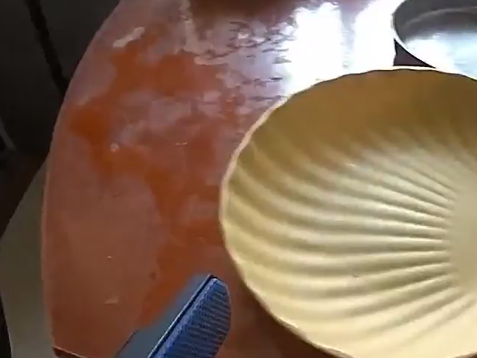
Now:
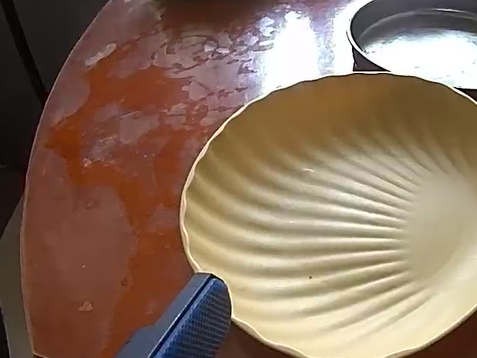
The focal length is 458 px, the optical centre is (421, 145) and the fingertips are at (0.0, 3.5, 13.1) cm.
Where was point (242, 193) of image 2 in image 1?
[285, 187]
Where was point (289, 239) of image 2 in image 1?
[334, 236]
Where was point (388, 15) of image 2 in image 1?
[428, 10]
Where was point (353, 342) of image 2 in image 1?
[401, 345]
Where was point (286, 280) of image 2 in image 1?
[331, 280]
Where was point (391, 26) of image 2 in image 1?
[431, 22]
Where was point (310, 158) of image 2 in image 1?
[354, 153]
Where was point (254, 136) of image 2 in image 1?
[297, 128]
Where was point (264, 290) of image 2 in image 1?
[309, 289]
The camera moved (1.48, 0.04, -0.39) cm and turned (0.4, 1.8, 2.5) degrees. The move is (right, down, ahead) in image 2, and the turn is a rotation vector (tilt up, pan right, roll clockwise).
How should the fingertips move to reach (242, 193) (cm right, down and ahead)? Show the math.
Same point in image 1: (285, 187)
Lens distortion: too large to triangulate
Depth ≈ 18.5 cm
Right of the camera ≈ -7.6 cm
Down from the camera ≈ 2.1 cm
Offset = (right, down, depth) - fingertips = (-7.6, 2.1, 18.5) - (0.0, 3.5, 13.1) = (-7.6, -1.4, 5.4) cm
Would closing now pinch that exact spot? no
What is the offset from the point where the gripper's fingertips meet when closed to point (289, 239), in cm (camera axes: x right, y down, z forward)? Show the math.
Same point in image 1: (334, 236)
Lens distortion: too large to triangulate
Depth ≈ 17.9 cm
Right of the camera ≈ -5.4 cm
Down from the camera ≈ 3.8 cm
Offset = (right, down, depth) - fingertips = (-5.4, 3.8, 17.9) - (0.0, 3.5, 13.1) = (-5.4, 0.3, 4.8) cm
Would closing now pinch that exact spot? no
